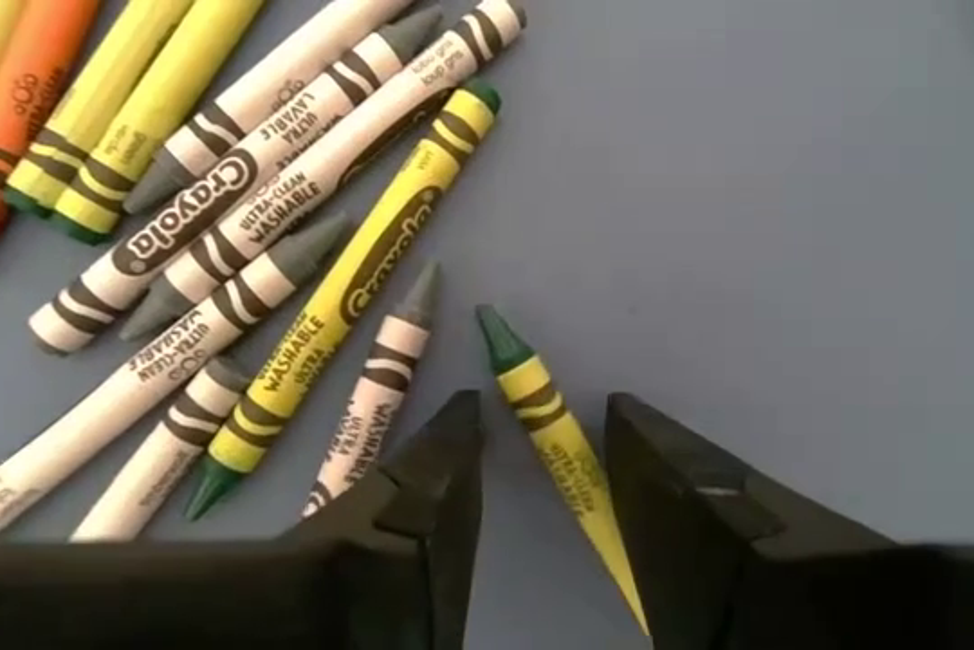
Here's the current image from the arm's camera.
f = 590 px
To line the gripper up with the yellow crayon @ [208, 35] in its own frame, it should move 0.060 metres to the left and 0.066 metres up.
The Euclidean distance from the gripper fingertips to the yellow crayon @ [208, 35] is 0.090 metres.
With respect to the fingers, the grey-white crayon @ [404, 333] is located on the left.
